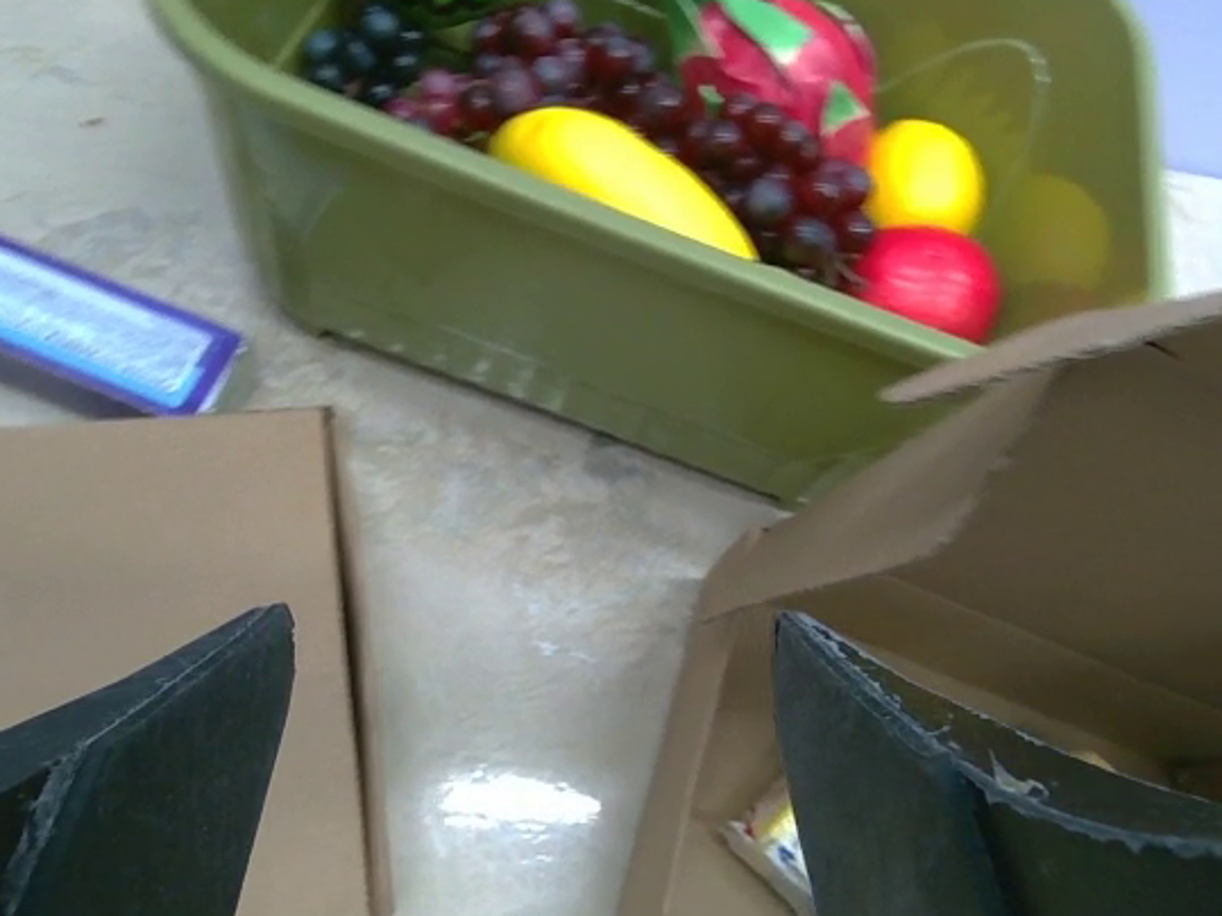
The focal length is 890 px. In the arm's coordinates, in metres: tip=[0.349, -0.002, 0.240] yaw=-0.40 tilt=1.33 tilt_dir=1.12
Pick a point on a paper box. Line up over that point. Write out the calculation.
Paper box: pixel (96, 543)
Spot straight below the gripper: (434, 807)
Offset right in the image ~ -0.124 m
Offset up in the image ~ 0.072 m
Image right, in the arm's axes = (cos(yaw), sin(yaw)) = (cos(-0.40), sin(-0.40)) = (0.921, -0.389)
Image up, in the arm's axes = (-sin(yaw), cos(yaw)) = (0.389, 0.921)
Move = offset right * image right + offset up * image up = -0.124 * (0.921, -0.389) + 0.072 * (0.389, 0.921) = (-0.086, 0.115) m
Target = tip + move = (0.349, -0.002) + (-0.086, 0.115) = (0.263, 0.113) m
Distance to move = sqrt((-0.086)**2 + 0.115**2) = 0.144 m
Already lined up (within 0.02 m)? 0.144 >= 0.02, so no
